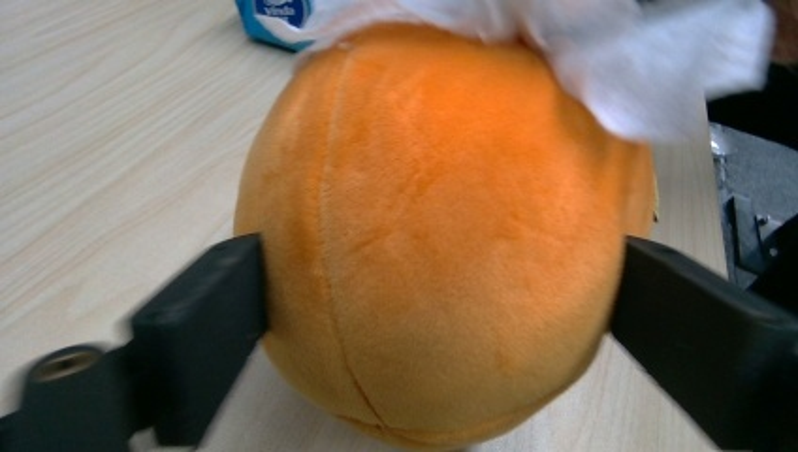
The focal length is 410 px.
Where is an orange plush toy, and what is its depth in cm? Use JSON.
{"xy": [445, 200], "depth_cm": 6.9}
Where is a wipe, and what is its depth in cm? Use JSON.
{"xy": [646, 59], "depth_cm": 8.3}
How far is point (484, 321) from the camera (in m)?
0.076
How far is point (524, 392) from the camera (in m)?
0.077
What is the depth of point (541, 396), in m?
0.075
